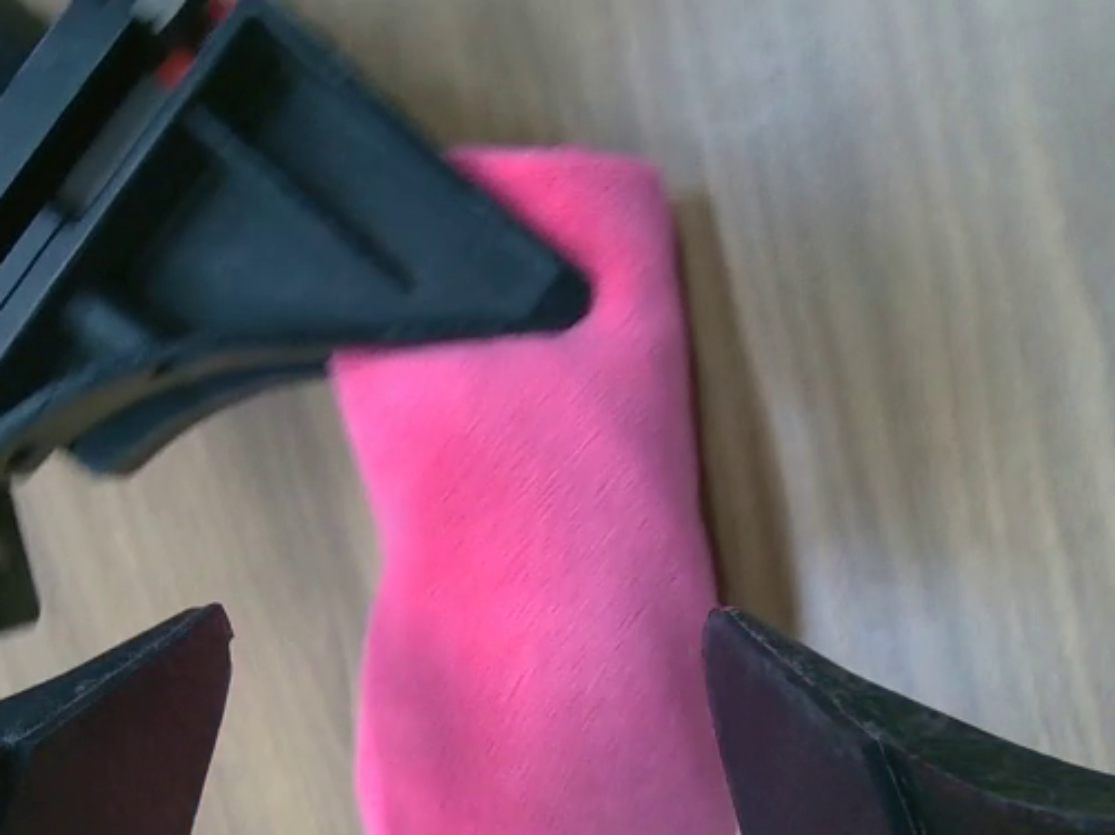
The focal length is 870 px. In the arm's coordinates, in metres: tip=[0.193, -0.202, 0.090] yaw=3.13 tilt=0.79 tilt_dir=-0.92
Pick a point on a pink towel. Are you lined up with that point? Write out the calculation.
Pink towel: pixel (540, 780)
Going straight down, the gripper lands at: (519, 588)
Offset right in the picture ≈ 0.007 m
Offset up in the picture ≈ -0.038 m
Picture right, in the arm's axes = (cos(yaw), sin(yaw)) = (cos(3.13), sin(3.13)) = (-1.000, 0.012)
Picture up, in the arm's axes = (-sin(yaw), cos(yaw)) = (-0.012, -1.000)
Move = offset right * picture right + offset up * picture up = 0.007 * (-1.000, 0.012) + (-0.038) * (-0.012, -1.000) = (-0.007, 0.038) m
Goal = tip + move = (0.193, -0.202) + (-0.007, 0.038) = (0.186, -0.164) m
Distance to move = sqrt((-0.007)^2 + 0.038^2) = 0.039 m
Lined up (within 0.02 m)? 0.039 >= 0.02, so no
